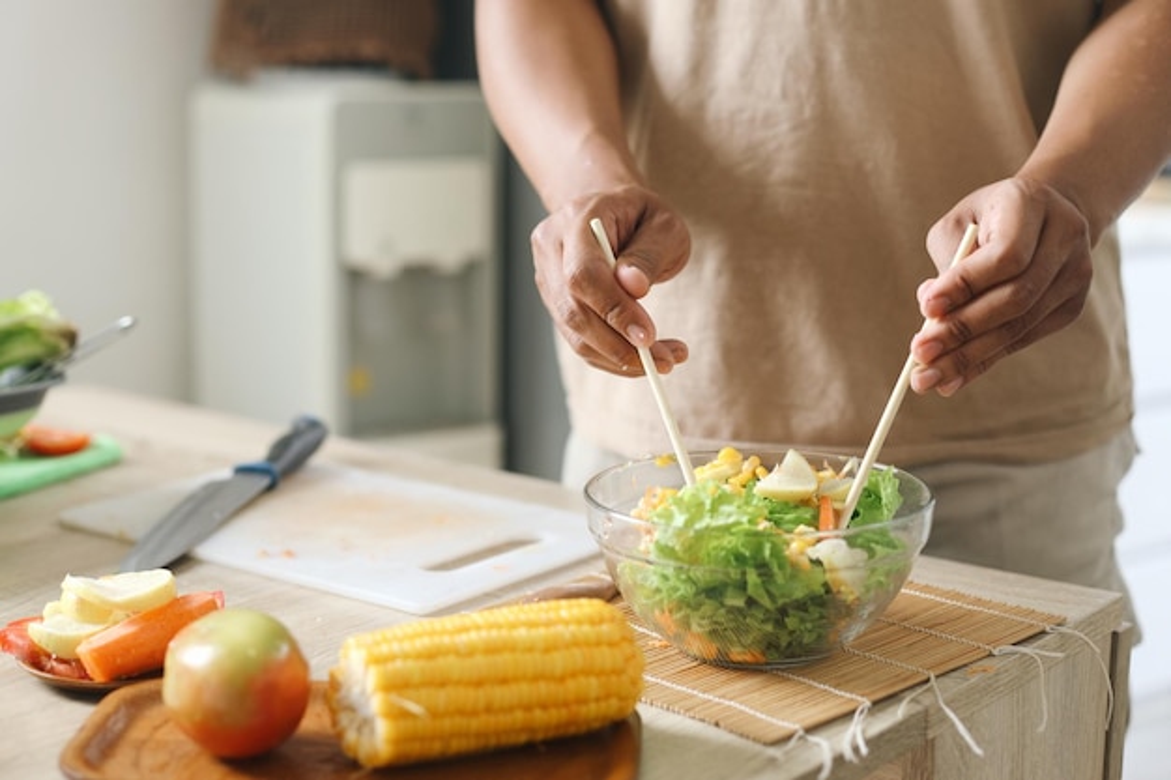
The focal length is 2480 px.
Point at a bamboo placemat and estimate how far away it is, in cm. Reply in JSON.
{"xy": [848, 670], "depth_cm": 138.4}
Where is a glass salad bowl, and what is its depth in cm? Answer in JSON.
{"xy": [758, 552], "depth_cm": 133.6}
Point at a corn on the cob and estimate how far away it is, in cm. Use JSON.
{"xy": [485, 681], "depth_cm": 125.8}
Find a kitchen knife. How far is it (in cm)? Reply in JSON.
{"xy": [223, 498], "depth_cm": 175.2}
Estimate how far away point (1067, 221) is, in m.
1.516
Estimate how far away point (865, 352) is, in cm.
175.5
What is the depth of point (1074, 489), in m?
1.777
